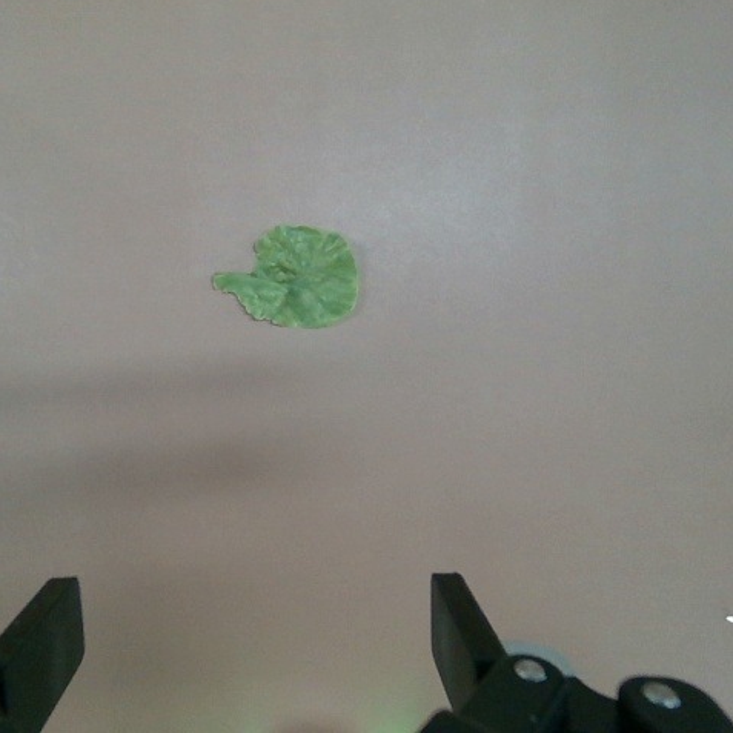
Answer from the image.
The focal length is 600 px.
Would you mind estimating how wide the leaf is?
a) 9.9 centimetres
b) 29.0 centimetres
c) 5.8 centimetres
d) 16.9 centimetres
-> a
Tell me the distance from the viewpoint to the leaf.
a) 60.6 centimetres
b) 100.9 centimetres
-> a
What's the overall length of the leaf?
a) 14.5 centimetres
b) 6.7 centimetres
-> a
